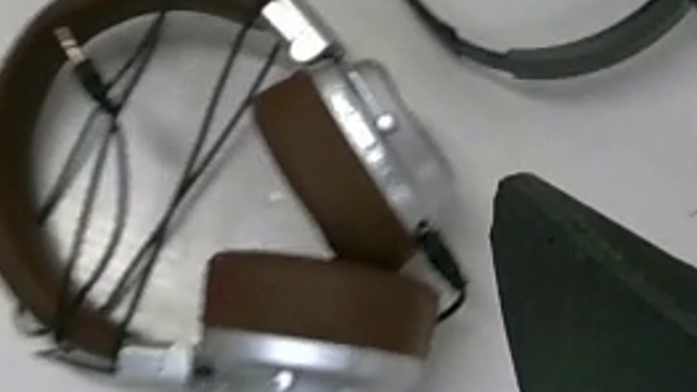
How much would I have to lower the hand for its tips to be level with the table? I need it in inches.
9.5
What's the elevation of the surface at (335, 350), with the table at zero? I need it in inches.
2.9
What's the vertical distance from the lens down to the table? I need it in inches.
15.2
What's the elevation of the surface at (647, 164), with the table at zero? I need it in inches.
0.0
